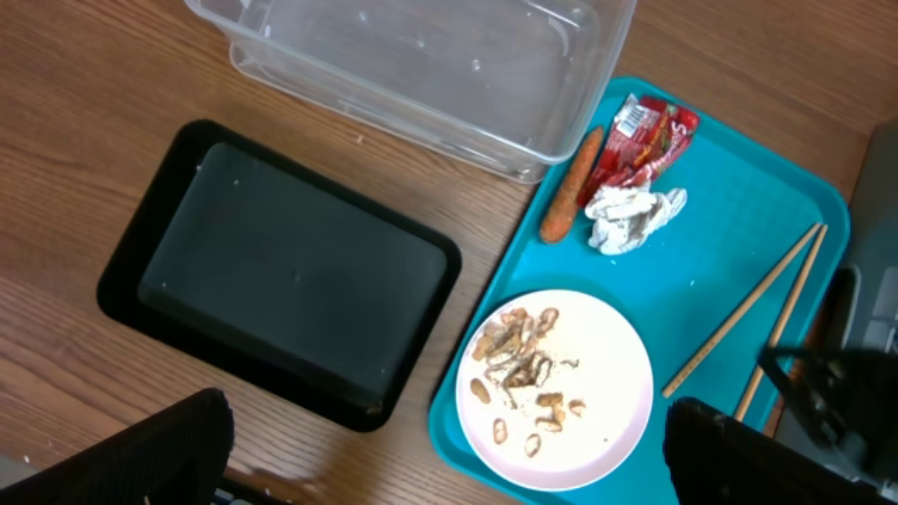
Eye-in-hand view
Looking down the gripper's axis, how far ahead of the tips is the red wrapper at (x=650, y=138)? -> The red wrapper at (x=650, y=138) is 37.3 centimeters ahead.
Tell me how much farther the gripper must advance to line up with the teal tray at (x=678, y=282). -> Approx. 32.4 centimeters.
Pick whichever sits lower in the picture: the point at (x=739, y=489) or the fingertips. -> The point at (x=739, y=489) is lower in the picture.
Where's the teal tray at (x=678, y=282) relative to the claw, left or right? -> Going by the photo, right.
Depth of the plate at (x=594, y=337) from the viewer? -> I'd say 43.4 centimeters.
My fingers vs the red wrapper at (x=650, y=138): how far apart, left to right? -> Probably 19.3 centimeters to the right.
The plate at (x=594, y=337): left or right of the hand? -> It's right for the plate at (x=594, y=337).
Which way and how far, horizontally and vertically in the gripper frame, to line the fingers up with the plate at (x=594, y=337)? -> To center the plate at (x=594, y=337) on the tool axis, the gripper moves 13.7 centimeters to the right and 19.1 centimeters down.
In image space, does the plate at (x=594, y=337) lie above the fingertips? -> Yes.
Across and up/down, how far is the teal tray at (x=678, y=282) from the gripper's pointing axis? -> Move 22.8 centimeters to the right and 15.3 centimeters down.
